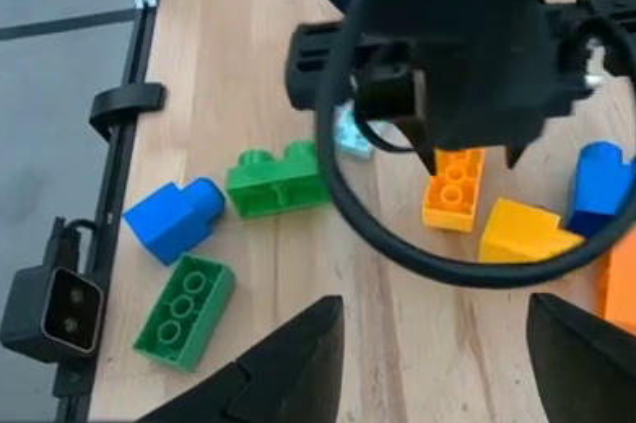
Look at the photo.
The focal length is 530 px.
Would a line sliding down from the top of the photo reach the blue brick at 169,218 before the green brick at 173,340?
yes
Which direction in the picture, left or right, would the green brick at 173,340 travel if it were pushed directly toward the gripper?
right
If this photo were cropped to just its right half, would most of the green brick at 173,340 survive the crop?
no
